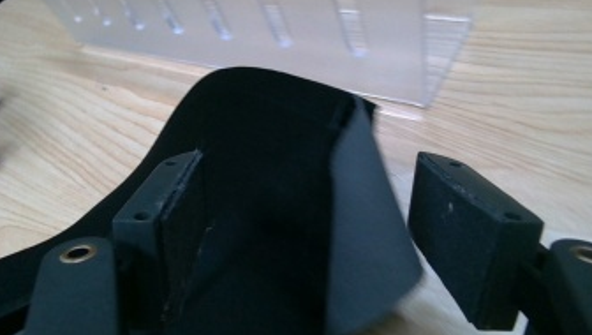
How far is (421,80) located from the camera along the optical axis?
159 millimetres

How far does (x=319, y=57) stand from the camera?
178 mm

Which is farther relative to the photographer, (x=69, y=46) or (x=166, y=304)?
(x=69, y=46)

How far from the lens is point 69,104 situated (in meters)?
0.259

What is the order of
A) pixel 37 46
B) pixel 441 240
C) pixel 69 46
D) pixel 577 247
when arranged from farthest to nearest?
pixel 37 46 > pixel 69 46 > pixel 441 240 > pixel 577 247

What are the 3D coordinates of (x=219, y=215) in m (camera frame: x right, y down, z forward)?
(-0.033, 0.021, 0.163)

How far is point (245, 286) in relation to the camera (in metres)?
0.133

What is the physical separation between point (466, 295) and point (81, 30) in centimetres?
32.2

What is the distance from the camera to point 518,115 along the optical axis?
0.158m

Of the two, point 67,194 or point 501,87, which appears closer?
point 501,87

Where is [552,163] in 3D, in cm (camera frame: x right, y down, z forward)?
(9.3, -0.2, 14.2)

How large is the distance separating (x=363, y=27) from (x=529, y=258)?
0.108 m

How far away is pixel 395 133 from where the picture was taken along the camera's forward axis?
169 mm

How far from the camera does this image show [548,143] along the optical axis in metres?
0.147

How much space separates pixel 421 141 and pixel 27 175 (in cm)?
22.8

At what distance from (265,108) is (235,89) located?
0.026 meters

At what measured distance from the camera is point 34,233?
7.55 inches

